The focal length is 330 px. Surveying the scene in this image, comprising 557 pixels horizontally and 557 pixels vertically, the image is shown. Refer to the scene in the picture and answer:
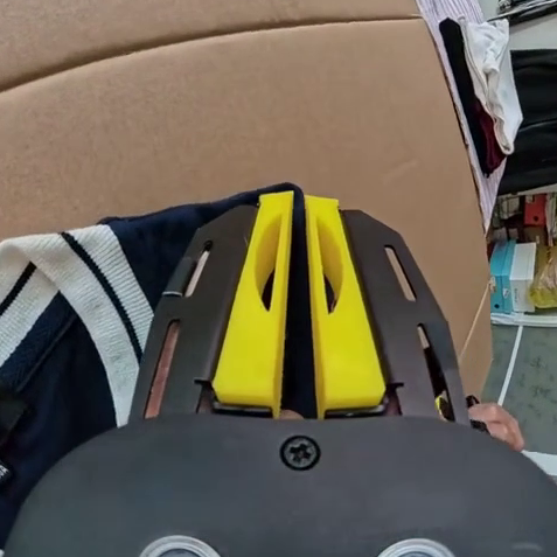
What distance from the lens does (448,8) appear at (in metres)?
0.626

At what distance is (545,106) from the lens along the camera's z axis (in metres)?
1.361

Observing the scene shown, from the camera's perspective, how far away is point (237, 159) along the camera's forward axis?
0.767 feet

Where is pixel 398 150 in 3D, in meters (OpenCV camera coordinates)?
(0.163, -0.168, 0.397)

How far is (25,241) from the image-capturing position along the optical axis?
13.1cm

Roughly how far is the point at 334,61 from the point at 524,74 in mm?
1968

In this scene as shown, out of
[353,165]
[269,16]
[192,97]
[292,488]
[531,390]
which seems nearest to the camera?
[292,488]

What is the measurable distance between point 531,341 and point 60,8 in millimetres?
2917

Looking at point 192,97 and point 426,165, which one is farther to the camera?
point 426,165

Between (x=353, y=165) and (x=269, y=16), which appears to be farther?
(x=353, y=165)

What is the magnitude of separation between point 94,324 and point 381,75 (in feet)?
1.396

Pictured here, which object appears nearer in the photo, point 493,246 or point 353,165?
point 353,165

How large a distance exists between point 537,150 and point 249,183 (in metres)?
2.179

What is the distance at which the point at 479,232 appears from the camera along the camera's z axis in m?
0.654

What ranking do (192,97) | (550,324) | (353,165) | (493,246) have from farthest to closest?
(493,246) → (550,324) → (353,165) → (192,97)

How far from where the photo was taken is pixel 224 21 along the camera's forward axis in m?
0.205

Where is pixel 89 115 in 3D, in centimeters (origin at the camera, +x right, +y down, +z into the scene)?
(-11.5, -9.0, 15.9)

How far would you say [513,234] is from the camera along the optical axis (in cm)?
242.7

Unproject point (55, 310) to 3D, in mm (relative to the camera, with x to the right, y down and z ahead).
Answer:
(-119, 23, 156)

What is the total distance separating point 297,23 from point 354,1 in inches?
5.88

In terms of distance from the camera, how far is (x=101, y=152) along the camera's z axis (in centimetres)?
16.9

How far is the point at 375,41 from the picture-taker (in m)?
0.352

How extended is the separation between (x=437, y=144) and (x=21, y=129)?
570mm
